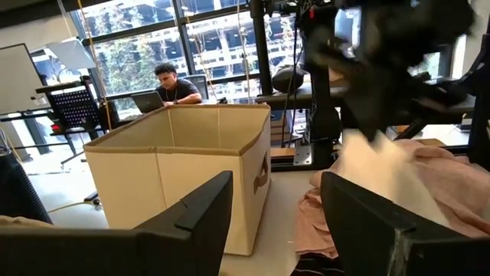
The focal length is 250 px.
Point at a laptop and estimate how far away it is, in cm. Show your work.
Location: (148, 102)
Endpoints: (136, 105), (159, 95)
Span in the image = √((159 − 136)² + (105 − 95)²) = 25 px
Real span ≈ 26.8 cm
Distance from the camera = focal length × real span ÷ span in the image = 250 × 26.8 ÷ 25 = 268.0 cm
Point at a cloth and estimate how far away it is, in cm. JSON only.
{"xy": [456, 183], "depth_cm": 41.9}
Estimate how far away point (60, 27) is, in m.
3.49
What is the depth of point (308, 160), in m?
0.72
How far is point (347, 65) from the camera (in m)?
0.28
